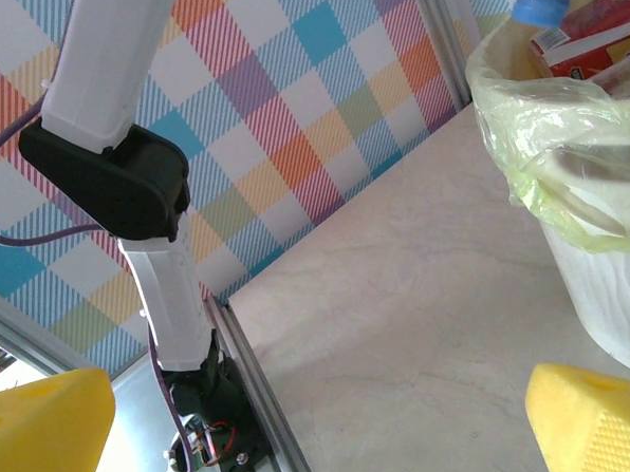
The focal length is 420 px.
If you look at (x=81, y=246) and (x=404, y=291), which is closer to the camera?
(x=404, y=291)

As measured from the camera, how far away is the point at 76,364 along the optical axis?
0.79 m

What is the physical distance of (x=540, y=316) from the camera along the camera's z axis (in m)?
0.47

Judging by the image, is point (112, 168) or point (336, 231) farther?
point (336, 231)

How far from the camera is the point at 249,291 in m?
0.81

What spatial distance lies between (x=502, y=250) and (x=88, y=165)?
499mm

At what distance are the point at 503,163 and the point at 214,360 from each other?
0.42 meters

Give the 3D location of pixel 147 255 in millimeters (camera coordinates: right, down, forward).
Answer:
(-158, 18, 390)

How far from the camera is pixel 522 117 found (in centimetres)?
24.0

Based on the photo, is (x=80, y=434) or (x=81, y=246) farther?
(x=81, y=246)

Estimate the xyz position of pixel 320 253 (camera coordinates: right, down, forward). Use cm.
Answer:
(1.1, 3.3, 77.8)

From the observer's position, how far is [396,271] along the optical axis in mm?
637

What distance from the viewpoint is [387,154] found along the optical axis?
3.078 feet

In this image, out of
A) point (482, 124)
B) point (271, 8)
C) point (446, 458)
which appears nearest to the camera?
point (482, 124)

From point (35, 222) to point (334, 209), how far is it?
0.57 meters

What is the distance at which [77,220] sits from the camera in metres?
0.71

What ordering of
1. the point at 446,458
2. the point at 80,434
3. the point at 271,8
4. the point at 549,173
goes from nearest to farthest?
the point at 80,434, the point at 549,173, the point at 446,458, the point at 271,8

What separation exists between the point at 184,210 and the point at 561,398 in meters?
0.38

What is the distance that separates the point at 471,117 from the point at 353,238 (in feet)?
1.22

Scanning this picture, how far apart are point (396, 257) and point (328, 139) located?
0.33m

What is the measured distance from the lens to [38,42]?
61.0 centimetres

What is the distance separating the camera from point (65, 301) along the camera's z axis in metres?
0.75

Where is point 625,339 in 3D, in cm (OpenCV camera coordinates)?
(26.5, 8.8, 35.4)
